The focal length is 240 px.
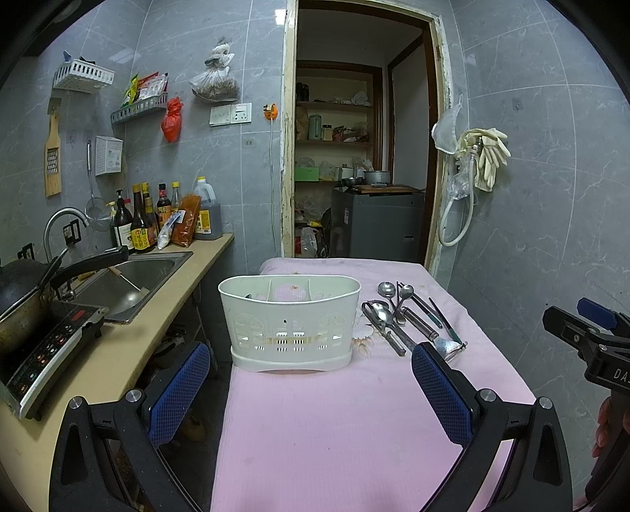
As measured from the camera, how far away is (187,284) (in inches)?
21.98

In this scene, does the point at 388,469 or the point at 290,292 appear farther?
the point at 290,292

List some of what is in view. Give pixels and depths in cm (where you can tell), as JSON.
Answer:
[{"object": "sink", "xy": [118, 299], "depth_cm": 64.9}, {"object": "white plastic utensil holder", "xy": [289, 325], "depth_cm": 29.6}, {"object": "counter", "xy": [130, 339], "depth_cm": 35.0}, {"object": "pink-covered table", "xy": [335, 425], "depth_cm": 25.4}, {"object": "induction cooker", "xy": [43, 355]}, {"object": "doorway", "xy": [354, 158], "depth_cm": 207.4}]

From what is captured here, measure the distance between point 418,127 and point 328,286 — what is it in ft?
5.127

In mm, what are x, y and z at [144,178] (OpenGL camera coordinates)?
(-729, 422, -819)

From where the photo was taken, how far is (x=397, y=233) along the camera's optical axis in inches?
55.32

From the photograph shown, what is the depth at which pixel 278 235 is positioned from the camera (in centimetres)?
99.9

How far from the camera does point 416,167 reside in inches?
56.64

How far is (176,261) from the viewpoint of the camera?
2.277 feet

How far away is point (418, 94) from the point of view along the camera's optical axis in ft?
3.893

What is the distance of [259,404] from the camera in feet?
0.925

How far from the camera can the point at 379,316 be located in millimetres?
445

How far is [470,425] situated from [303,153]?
90.10 inches

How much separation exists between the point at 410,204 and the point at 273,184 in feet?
2.856

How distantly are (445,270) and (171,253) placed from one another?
4.015 feet

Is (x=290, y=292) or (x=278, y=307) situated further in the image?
(x=290, y=292)

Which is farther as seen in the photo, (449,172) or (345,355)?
(449,172)

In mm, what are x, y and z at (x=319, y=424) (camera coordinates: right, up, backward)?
(10, -182, -257)
